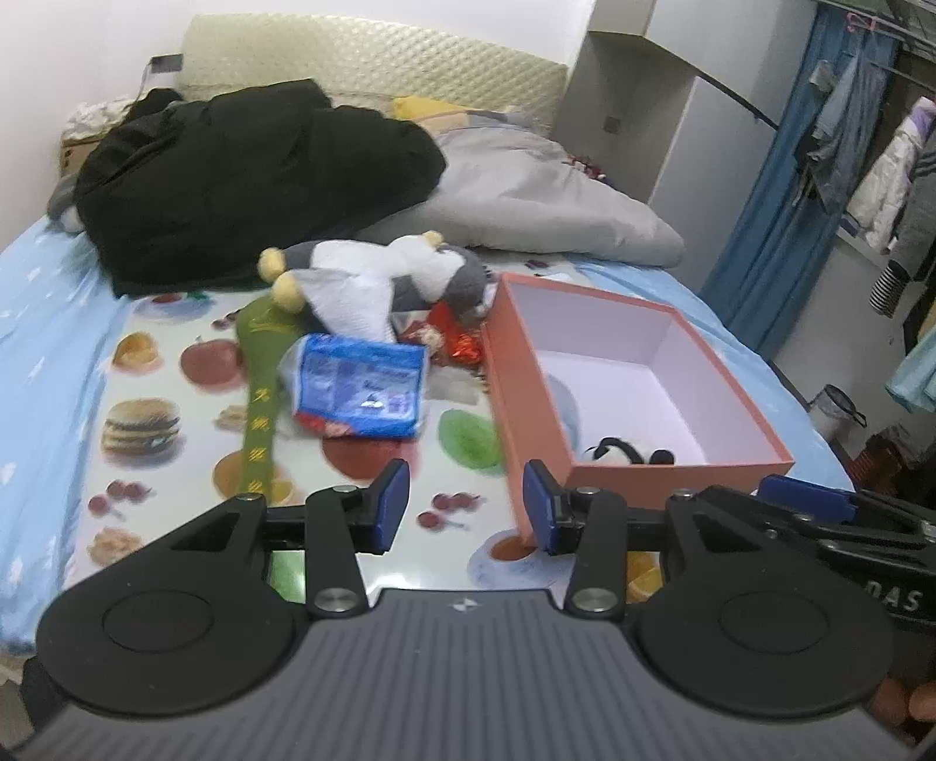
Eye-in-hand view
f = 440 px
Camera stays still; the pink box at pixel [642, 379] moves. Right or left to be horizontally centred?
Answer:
left
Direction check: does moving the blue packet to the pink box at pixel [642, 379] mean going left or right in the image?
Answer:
right
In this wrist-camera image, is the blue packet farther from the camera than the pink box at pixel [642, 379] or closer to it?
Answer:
closer
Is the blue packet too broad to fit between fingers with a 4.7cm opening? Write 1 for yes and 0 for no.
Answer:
1
